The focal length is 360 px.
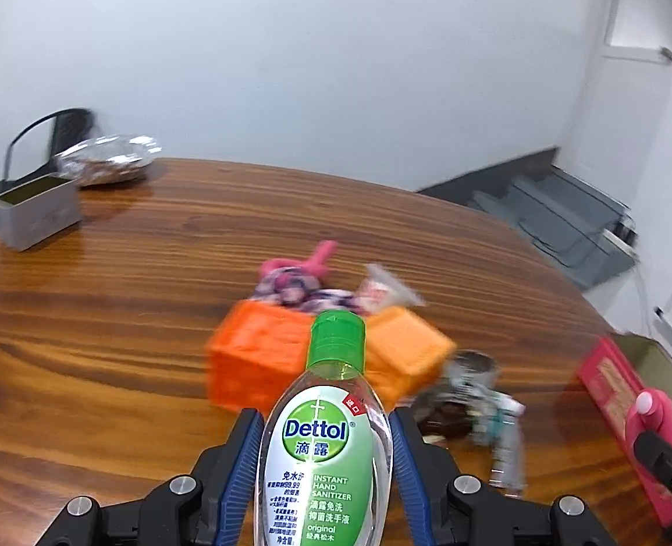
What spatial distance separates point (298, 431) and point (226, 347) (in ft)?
0.329

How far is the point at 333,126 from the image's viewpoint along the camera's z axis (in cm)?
177.0

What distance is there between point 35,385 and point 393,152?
74.75 inches

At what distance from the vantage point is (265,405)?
19.7 cm

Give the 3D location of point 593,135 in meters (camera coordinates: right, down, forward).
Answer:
(1.442, -0.839, 1.538)

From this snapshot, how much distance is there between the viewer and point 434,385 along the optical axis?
21.7cm

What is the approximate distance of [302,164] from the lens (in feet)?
6.104

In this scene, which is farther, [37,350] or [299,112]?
[299,112]

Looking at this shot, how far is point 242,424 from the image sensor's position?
0.335 ft

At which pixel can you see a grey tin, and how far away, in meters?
(34,211), 0.307 meters

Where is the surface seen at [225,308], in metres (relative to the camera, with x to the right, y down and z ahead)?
(-0.095, 0.030, 0.298)

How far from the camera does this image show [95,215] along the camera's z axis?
408 mm

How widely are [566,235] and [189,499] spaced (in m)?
1.760

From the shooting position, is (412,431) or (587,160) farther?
(587,160)

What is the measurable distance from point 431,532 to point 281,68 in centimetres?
191.2

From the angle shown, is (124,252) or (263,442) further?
(124,252)

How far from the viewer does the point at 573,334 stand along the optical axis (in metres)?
0.414

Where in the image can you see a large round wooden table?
(99,380)

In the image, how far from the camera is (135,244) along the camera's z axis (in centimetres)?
36.1
